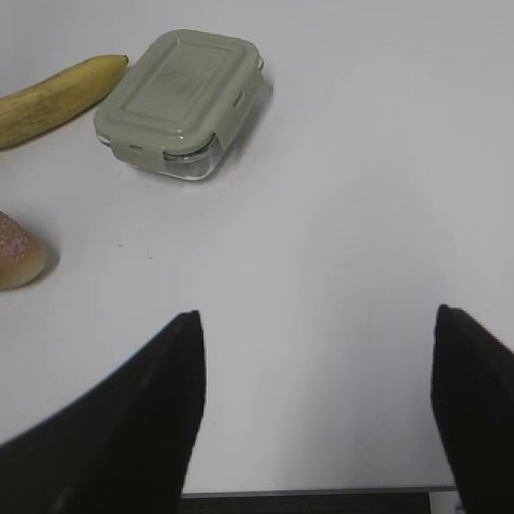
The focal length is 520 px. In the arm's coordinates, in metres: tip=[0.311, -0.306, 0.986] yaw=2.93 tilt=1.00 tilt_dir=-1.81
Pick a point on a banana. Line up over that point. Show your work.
Banana: pixel (24, 115)
Where the gripper would land: (296, 489)
Offset right in the image ≈ -0.238 m
Offset up in the image ≈ 0.299 m
Image right, in the arm's axes = (cos(yaw), sin(yaw)) = (cos(2.93), sin(2.93)) = (-0.978, 0.210)
Image up, in the arm's axes = (-sin(yaw), cos(yaw)) = (-0.210, -0.978)
Move = offset right × image right + offset up × image up = -0.238 × (-0.978, 0.210) + 0.299 × (-0.210, -0.978) = (0.170, -0.342) m
New position = tip + move = (0.311, -0.306) + (0.170, -0.342) = (0.481, -0.648) m
Length of the move = √(0.170² + (-0.342)²) = 0.382 m
Already lined up (within 0.02 m)? 0.382 ≥ 0.02, so no
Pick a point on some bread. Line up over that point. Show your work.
Bread: pixel (10, 254)
Where the gripper would land: (296, 489)
Offset right in the image ≈ -0.200 m
Offset up in the image ≈ 0.148 m
Image right, in the arm's axes = (cos(yaw), sin(yaw)) = (cos(2.93), sin(2.93)) = (-0.978, 0.210)
Image up, in the arm's axes = (-sin(yaw), cos(yaw)) = (-0.210, -0.978)
Move = offset right × image right + offset up × image up = -0.200 × (-0.978, 0.210) + 0.148 × (-0.210, -0.978) = (0.165, -0.187) m
New position = tip + move = (0.311, -0.306) + (0.165, -0.187) = (0.476, -0.493) m
Length of the move = √(0.165² + (-0.187)²) = 0.249 m
Already lined up (within 0.02 m)? 0.249 ≥ 0.02, so no
